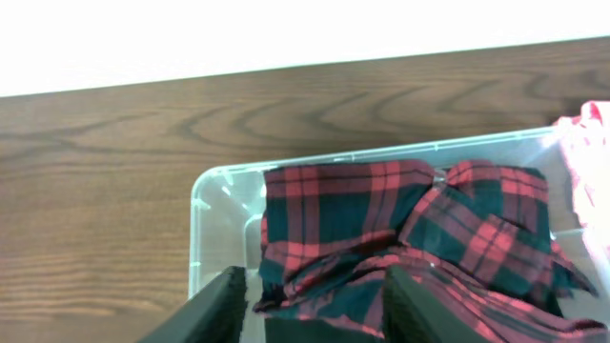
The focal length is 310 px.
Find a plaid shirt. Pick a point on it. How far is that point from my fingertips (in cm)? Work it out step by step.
Where the fingertips would meet: at (304, 281), depth ~ 9.5 cm
Plaid shirt: at (356, 215), depth ~ 30.2 cm
Ahead = object depth - fingertip depth = 30.2 - 9.5 = 20.7 cm
Right of the fingertips ~ 4.9 cm
Down from the fingertips ~ 0.9 cm
Total distance = sqrt(ahead**2 + right**2 + down**2) = sqrt(20.7**2 + 4.9**2 + 0.9**2) = 21.3 cm
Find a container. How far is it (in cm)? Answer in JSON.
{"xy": [227, 200], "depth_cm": 33.0}
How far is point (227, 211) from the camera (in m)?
0.343
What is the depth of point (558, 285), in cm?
27.9
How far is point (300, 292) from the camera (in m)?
0.288
